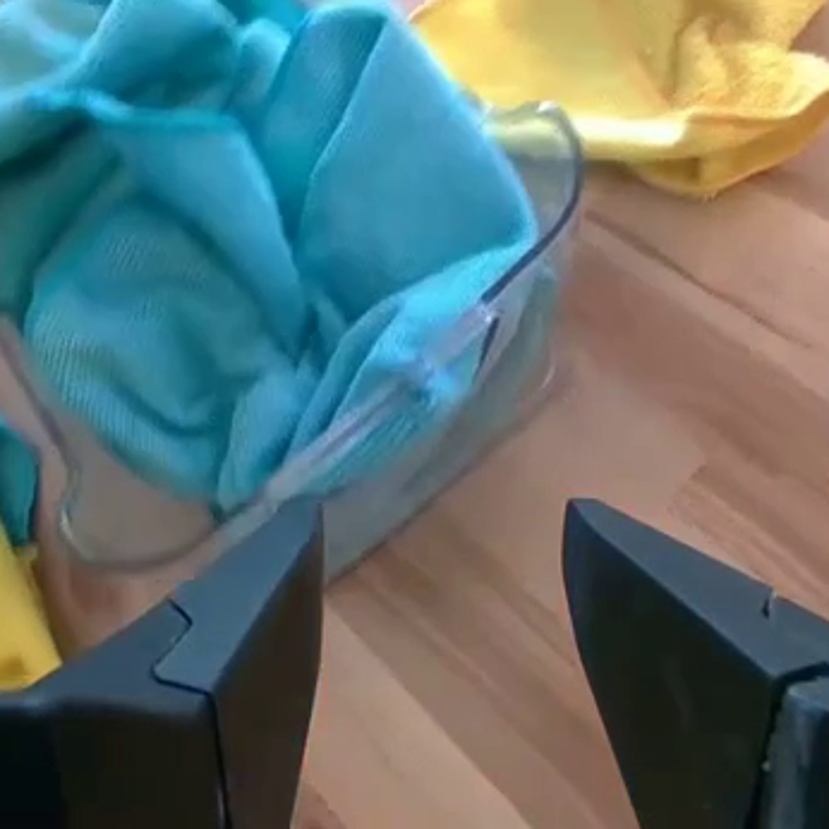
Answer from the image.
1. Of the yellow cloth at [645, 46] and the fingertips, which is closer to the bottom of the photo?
the fingertips
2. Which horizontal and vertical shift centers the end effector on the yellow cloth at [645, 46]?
right: 0.096 meters, up: 0.079 meters
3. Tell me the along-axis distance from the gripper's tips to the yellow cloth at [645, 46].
around 0.244 meters
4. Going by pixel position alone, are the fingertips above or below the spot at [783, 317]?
below
